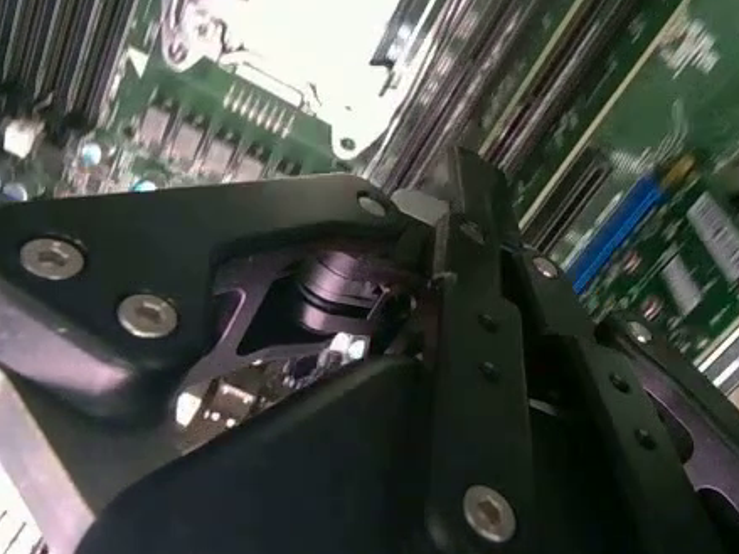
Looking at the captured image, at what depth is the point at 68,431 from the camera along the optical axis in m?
0.07

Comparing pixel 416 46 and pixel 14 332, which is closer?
pixel 14 332

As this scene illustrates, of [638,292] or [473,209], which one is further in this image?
[638,292]

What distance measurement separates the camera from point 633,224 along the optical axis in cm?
19.6

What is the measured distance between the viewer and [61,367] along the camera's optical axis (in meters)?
0.07

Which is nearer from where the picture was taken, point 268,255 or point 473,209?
point 268,255

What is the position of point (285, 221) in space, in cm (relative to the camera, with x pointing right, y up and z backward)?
(-1.3, 0.9, -10.3)

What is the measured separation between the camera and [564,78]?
0.18 m

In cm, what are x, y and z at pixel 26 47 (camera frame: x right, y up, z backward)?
(-10.1, 6.8, -19.9)

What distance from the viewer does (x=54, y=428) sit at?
71mm

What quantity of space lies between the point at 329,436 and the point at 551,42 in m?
0.14

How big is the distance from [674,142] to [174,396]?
16.8 centimetres

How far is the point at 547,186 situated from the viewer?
0.20 m

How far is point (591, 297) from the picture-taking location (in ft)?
0.67

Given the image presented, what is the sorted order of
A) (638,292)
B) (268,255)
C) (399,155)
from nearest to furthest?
(268,255) → (638,292) → (399,155)

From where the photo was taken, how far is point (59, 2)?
191 mm

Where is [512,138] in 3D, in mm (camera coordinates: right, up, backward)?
(43, 41, -195)

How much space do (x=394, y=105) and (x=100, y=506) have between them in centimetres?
15.0

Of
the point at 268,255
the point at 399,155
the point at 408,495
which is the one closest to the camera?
the point at 408,495

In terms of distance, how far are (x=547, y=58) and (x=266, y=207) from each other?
0.11 metres

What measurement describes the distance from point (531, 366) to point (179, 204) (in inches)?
2.42

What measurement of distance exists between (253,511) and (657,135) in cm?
17.0

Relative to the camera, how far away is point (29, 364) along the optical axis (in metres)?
0.07
